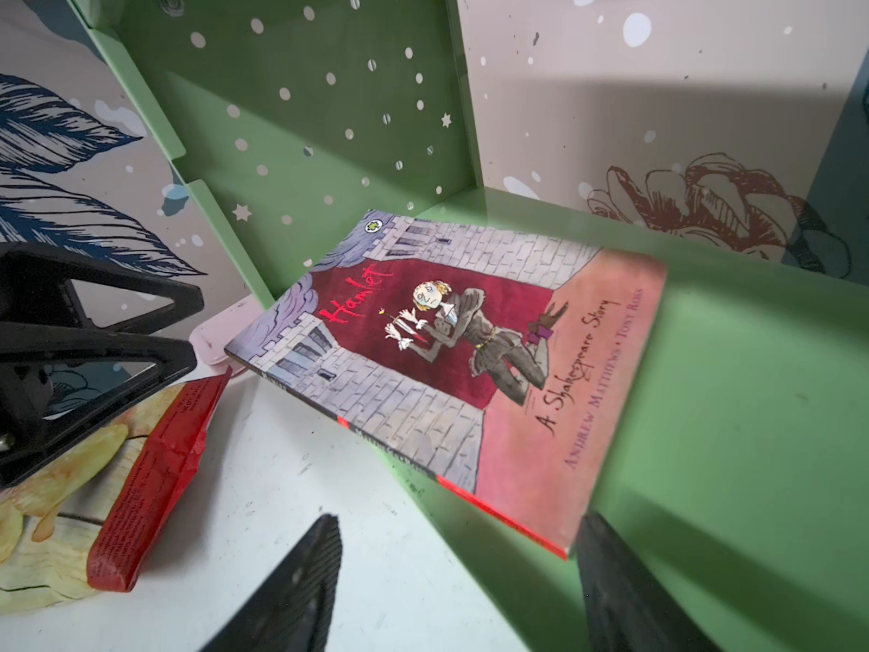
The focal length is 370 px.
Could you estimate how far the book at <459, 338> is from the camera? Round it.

7 inches

